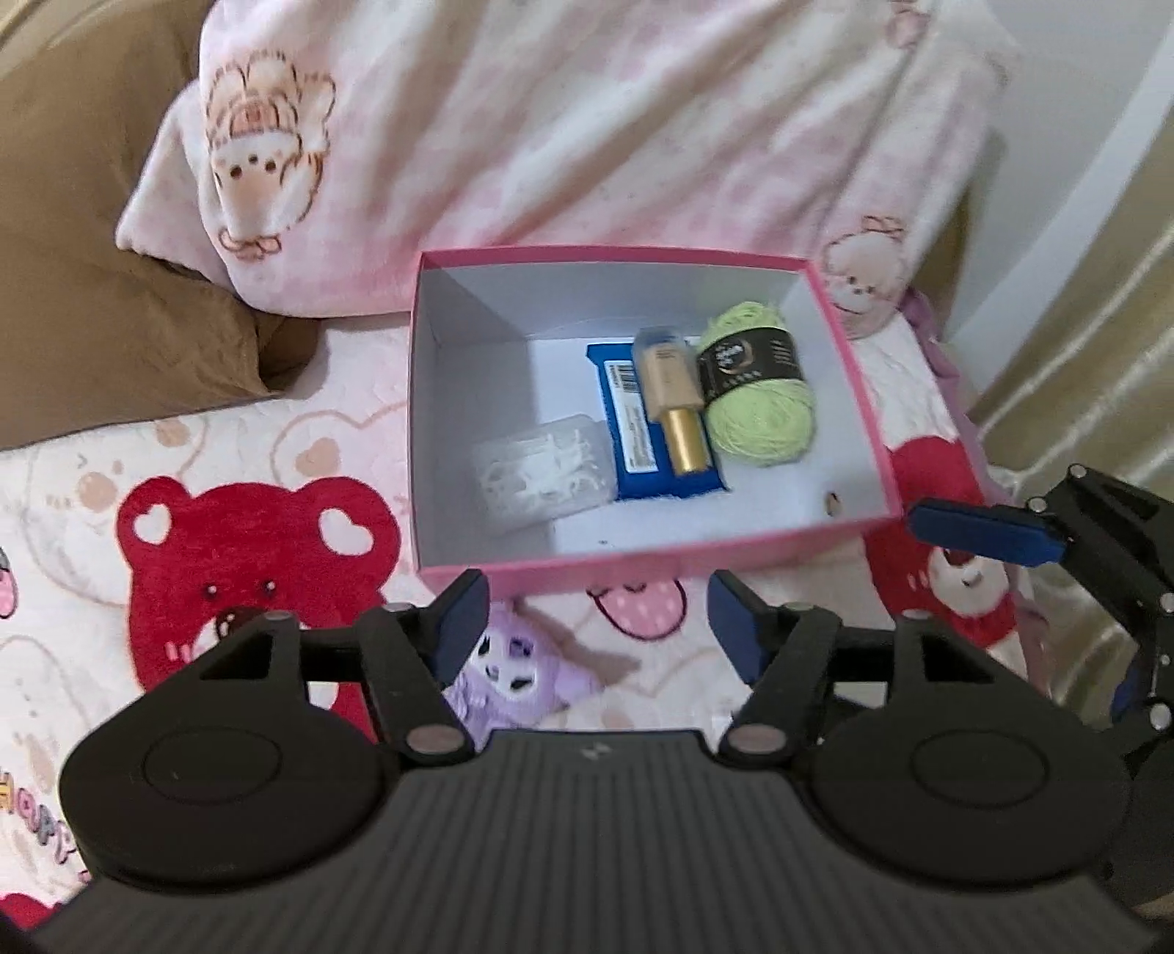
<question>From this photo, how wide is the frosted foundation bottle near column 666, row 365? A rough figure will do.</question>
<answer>4 centimeters</answer>
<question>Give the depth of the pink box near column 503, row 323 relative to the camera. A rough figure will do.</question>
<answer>41 centimeters</answer>
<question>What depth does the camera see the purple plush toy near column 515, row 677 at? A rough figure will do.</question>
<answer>31 centimeters</answer>
